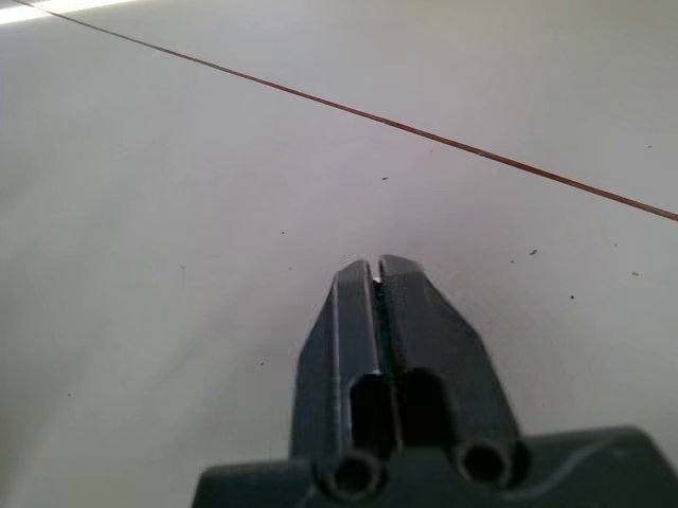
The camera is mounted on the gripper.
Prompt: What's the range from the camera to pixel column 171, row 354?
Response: approximately 4.5in

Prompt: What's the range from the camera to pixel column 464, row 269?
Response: approximately 4.7in

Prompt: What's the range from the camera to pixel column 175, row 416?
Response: approximately 4.1in

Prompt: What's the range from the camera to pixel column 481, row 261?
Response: approximately 4.8in

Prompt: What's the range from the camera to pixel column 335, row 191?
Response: approximately 5.7in

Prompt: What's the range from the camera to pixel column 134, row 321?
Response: approximately 4.8in

